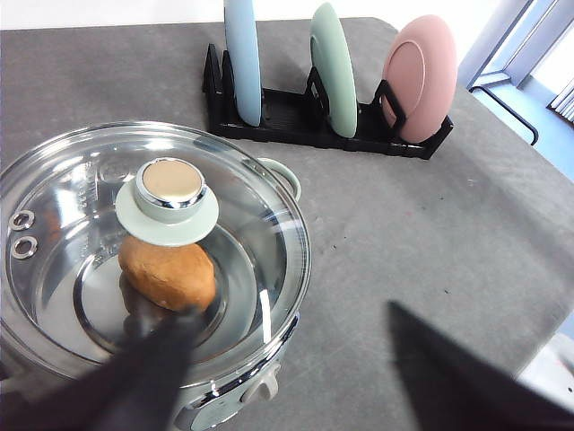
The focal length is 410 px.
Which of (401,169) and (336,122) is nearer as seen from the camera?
(336,122)

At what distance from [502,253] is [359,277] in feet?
0.915

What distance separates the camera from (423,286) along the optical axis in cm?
55.8

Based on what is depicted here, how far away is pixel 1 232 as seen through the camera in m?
0.280

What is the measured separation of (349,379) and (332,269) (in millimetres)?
137

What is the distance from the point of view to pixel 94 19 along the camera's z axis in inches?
27.30

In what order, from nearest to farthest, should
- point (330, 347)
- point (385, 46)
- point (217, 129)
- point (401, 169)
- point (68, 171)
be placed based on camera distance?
point (68, 171)
point (330, 347)
point (217, 129)
point (401, 169)
point (385, 46)

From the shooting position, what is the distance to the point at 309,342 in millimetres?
453

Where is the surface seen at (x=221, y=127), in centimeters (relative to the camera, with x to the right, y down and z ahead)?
(-11.4, -13.0, 60.9)

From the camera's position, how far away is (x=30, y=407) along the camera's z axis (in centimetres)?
9.9

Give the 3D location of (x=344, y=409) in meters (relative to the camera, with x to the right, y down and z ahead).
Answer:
(0.047, 0.200, 0.420)

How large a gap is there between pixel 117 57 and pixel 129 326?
1.562ft

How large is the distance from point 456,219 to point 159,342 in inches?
25.55

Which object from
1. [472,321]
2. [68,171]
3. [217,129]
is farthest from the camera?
[217,129]

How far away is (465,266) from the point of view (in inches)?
24.04

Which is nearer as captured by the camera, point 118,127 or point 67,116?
point 118,127

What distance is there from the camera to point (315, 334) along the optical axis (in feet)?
1.515

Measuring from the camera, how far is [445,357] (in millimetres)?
94

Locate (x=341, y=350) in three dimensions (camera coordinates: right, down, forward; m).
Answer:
(0.048, 0.153, 0.459)

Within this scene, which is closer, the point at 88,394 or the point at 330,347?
the point at 88,394

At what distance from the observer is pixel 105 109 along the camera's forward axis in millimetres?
577

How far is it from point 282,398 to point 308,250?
0.161 metres

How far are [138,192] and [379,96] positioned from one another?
1.922 feet
